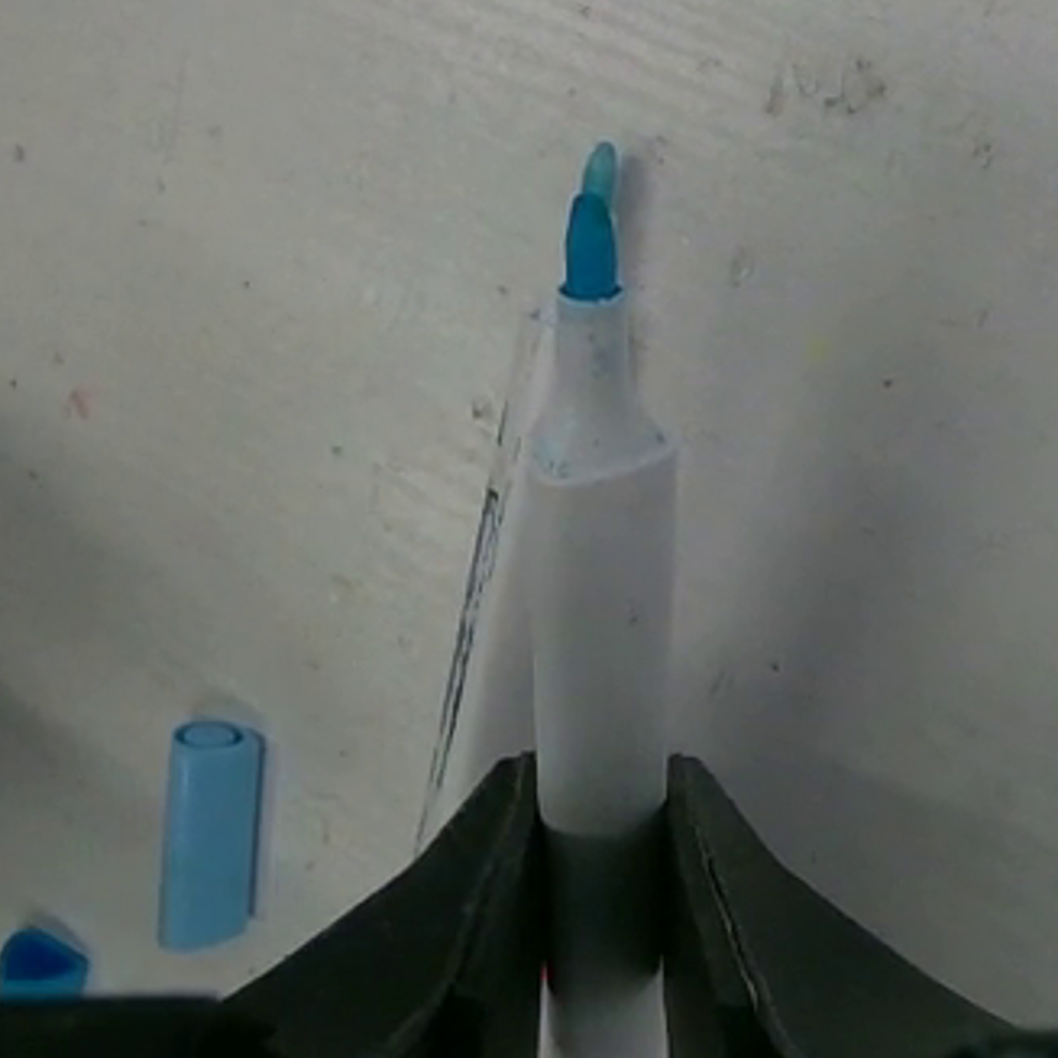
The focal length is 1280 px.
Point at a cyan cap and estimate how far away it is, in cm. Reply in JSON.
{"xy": [215, 758], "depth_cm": 17.5}
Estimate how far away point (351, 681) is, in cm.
17.3
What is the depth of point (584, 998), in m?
0.135
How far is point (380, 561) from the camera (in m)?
0.168
